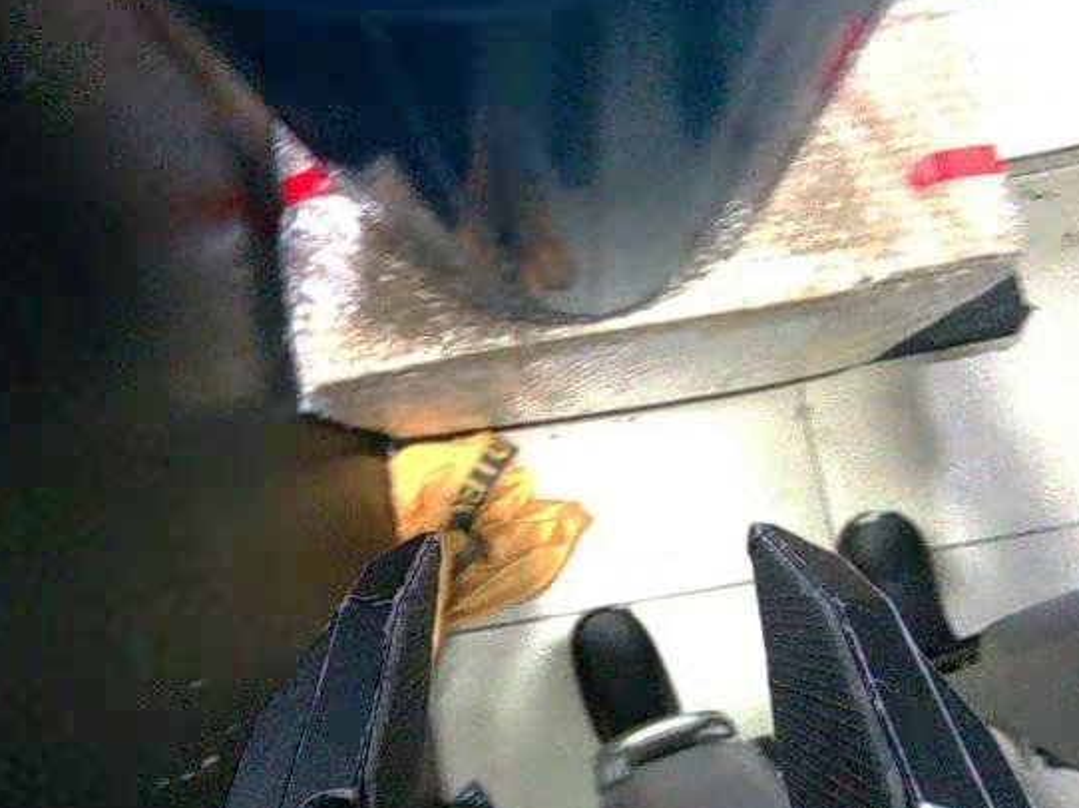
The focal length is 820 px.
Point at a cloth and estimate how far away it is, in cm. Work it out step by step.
Position in the image: (508, 540)
Edges: (456, 440), (527, 600)
Apparent size = sqrt((527 - 456)^2 + (600 - 440)^2) = 175 px
Actual size ≈ 13.9 cm
Depth = focal length * actual size / apparent size = 820 * 13.9 / 175 = 65.1 cm
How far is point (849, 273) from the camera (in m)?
0.396
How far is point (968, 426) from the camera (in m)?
0.641
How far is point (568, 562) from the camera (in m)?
0.661
